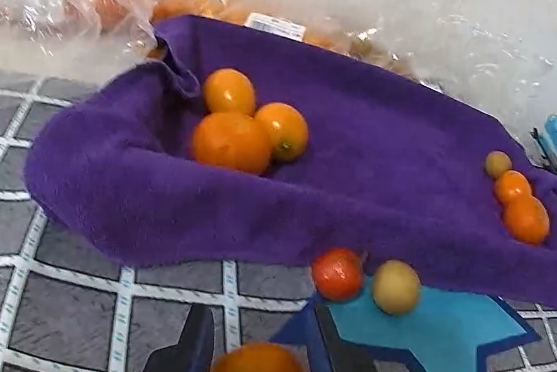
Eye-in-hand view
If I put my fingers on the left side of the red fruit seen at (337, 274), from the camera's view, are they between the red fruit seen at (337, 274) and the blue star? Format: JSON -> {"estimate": "no"}
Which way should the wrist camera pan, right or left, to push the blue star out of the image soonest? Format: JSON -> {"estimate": "left"}
